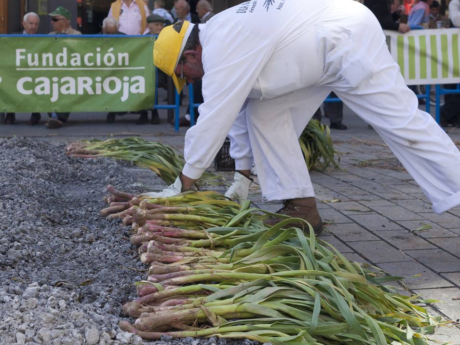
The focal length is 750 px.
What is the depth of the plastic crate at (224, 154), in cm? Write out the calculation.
Endpoints: (226, 138), (226, 171)
True span ≈ 30.5 cm
Apparent span = 171 - 138 = 33 px
Distance = focal length · true span / apparent span = 750 · 30.5 / 33 = 693.2 cm
